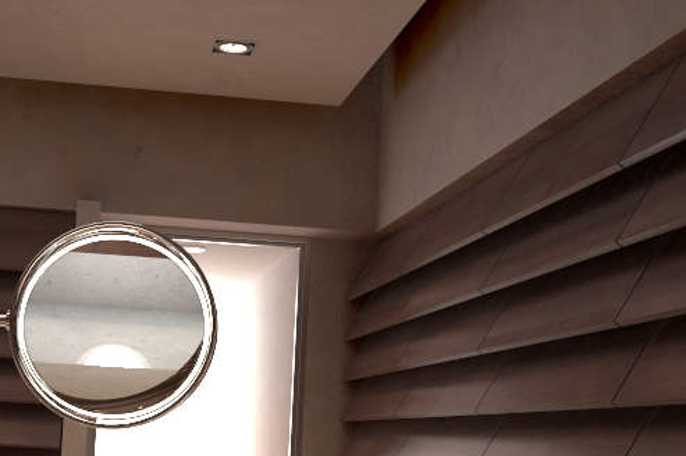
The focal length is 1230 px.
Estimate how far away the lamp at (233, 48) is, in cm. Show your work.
Endpoints: (212, 46), (254, 50)
Physical size ≈ 16.1 cm
Apparent size = √((254 − 212)² + (50 − 46)²) = 42 px
Depth = focal length × physical size / apparent size = 1230 × 16.1 / 42 = 471.5 cm
